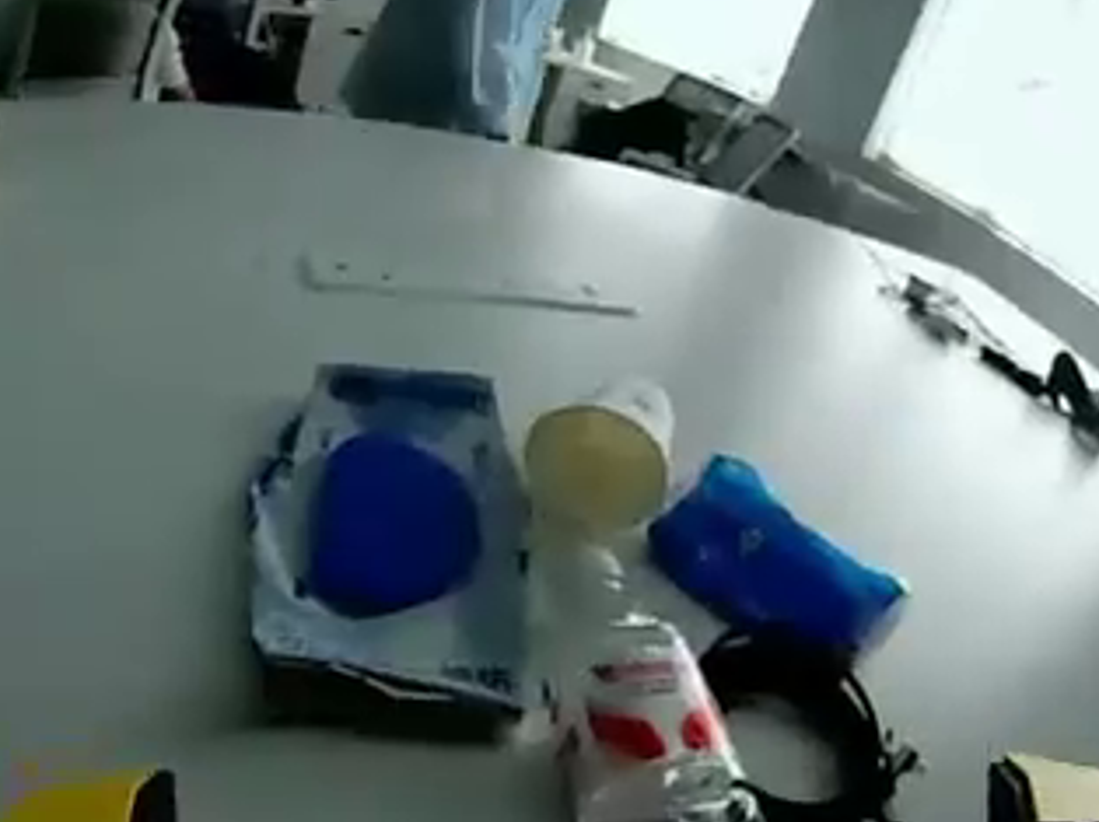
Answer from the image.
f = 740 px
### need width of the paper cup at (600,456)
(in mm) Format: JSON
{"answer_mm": 74}

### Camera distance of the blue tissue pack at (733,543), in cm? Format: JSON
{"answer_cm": 39.2}

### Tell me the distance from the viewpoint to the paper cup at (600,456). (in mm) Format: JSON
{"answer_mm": 375}

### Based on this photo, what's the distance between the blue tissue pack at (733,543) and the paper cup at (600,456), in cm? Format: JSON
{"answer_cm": 8.9}

